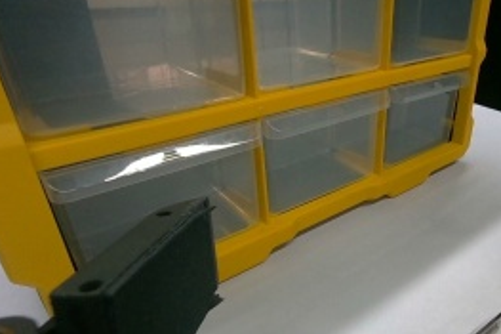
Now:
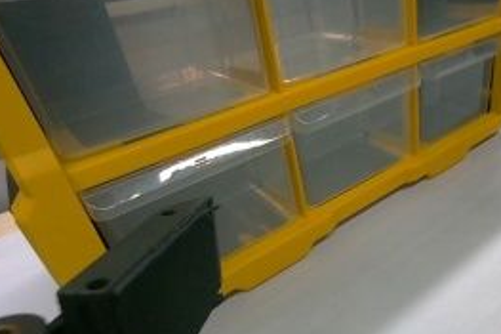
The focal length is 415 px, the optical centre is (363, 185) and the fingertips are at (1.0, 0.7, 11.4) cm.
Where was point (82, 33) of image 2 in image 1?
[61, 16]
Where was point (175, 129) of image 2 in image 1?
[147, 121]
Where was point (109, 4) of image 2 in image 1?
out of view
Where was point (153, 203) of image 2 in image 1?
[114, 192]
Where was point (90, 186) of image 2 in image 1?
[52, 167]
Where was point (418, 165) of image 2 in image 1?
[380, 184]
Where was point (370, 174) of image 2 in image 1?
[334, 188]
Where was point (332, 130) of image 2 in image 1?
[300, 142]
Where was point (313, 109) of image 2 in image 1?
[285, 118]
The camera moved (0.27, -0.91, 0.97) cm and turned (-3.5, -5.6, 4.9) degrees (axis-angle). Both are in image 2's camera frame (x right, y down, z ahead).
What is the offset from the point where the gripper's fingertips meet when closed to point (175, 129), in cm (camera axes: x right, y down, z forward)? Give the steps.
Match in image 1: (147, 121)
Lens distortion: small, but the point shifts too little to triangulate reliably
Estimated depth ~ 21.9 cm
Right of the camera = (x - centre x) * depth / focal length = (175 - 363) * 21.9 / 415 = -9.9 cm
Down from the camera = (y - centre y) * depth / focal length = (129 - 185) * 21.9 / 415 = -3.0 cm
Offset = (right, down, depth) - fingertips = (-9.9, -3.0, 21.9) - (1.0, 0.7, 11.4) = (-10.9, -3.7, 10.5) cm
Between the fingers? no
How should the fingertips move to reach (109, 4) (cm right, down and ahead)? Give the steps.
Match in image 1: out of view, so can't triangulate
Estimated depth ~ 18.4 cm
Right of the camera ~ -11.4 cm
Down from the camera ~ -8.1 cm
Offset = (right, down, depth) - fingertips = (-11.4, -8.1, 18.4) - (1.0, 0.7, 11.4) = (-12.4, -8.8, 7.0) cm
Between the fingers? no
